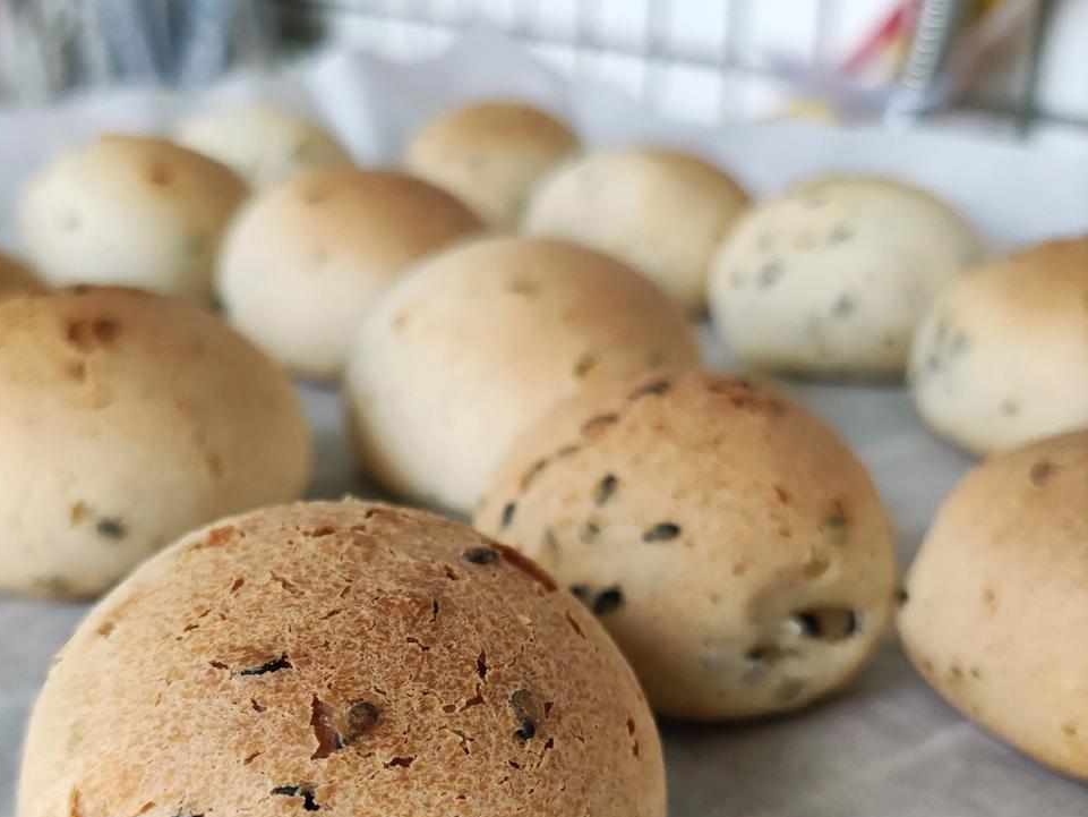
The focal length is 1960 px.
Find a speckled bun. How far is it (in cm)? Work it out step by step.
Location: (341, 800)
Edge pixels: (18, 800), (659, 796)
Apparent span = √((659 − 18)² + (800 − 796)²) = 641 px
Real span ≈ 4.9 cm
Distance = focal length × real span / apparent span = 1960 × 4.9 / 641 = 15.0 cm
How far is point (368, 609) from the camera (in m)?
0.156
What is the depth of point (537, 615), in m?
0.162
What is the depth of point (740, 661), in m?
0.193
